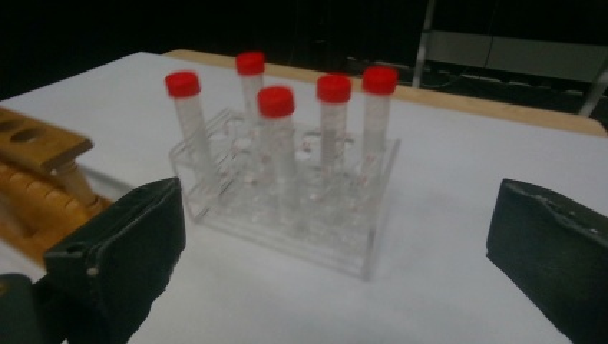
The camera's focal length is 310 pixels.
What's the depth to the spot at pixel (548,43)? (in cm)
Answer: Estimated at 133.5 cm.
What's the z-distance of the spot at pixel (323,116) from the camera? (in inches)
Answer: I'd estimate 7.5 in.
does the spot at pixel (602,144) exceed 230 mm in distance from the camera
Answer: yes
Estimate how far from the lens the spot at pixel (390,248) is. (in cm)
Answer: It's roughly 24.1 cm from the lens.
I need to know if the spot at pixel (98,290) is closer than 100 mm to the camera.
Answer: yes
